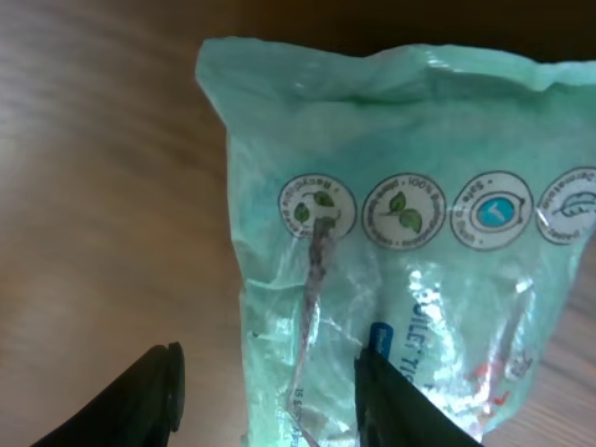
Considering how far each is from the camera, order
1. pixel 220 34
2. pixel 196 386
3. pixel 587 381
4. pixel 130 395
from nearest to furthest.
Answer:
1. pixel 130 395
2. pixel 220 34
3. pixel 587 381
4. pixel 196 386

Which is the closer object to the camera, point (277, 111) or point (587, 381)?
point (277, 111)

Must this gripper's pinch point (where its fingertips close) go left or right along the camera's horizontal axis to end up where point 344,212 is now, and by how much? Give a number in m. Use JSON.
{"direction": "right", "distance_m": 0.018}

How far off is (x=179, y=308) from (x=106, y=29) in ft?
0.295

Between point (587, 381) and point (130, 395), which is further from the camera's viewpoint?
point (587, 381)

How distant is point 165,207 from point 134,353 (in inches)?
2.87

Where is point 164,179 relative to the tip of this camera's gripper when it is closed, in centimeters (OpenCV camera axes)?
(-2.9, -4.7, 1.8)

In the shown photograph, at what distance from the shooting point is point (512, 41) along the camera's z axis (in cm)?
8.6

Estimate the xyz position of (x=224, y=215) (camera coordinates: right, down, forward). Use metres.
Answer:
(-0.022, -0.002, 0.116)

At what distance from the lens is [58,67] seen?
0.324ft

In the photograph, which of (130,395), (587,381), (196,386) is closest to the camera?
(130,395)

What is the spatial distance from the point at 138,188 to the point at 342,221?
0.064 meters

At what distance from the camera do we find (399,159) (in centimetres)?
8.0

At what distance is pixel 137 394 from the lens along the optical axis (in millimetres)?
69

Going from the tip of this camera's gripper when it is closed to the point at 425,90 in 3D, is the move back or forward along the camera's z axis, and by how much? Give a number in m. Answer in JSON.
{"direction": "back", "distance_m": 0.018}

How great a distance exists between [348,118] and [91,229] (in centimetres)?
9.3

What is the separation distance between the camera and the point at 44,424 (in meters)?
0.197

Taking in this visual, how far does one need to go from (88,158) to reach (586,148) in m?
0.119

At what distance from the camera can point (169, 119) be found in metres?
0.103

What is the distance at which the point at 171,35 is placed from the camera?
0.092 m

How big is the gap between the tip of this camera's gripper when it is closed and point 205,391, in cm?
8.1

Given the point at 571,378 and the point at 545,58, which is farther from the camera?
the point at 571,378

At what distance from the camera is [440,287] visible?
89 millimetres

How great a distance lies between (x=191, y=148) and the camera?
0.106 m

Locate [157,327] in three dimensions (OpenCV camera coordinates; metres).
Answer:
(-0.053, 0.039, 0.146)

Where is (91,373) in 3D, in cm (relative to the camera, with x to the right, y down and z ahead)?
(-9.0, 6.5, 16.7)

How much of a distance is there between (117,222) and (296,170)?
0.071 metres
